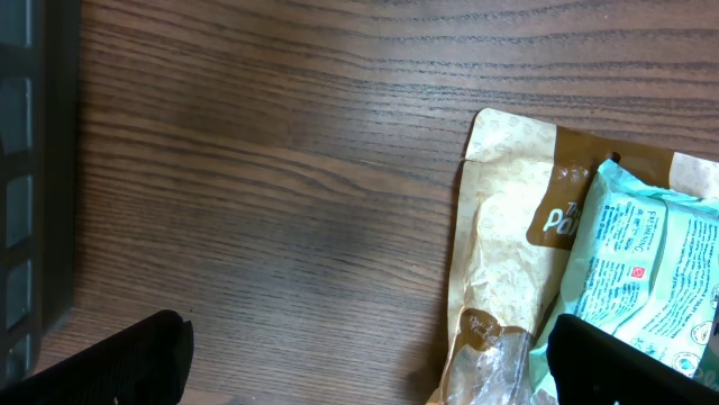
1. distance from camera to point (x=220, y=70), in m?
Approximately 0.174 m.
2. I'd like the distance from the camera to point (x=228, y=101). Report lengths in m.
Approximately 0.178 m.
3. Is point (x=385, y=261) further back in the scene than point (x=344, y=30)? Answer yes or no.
Yes.
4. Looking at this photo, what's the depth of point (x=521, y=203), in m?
Approximately 0.188 m.
